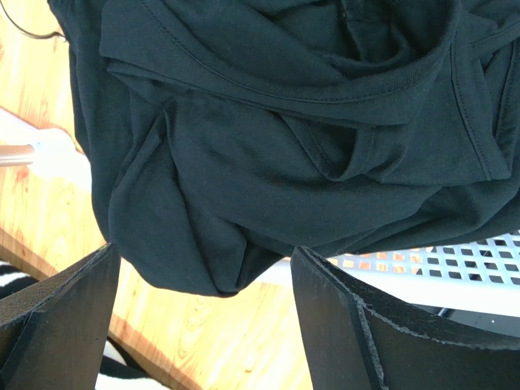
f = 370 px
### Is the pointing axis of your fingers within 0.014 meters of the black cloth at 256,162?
No

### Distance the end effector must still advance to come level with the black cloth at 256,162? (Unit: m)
0.073 meters

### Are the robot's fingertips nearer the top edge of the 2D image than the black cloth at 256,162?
No

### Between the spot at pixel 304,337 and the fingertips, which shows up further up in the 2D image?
The fingertips

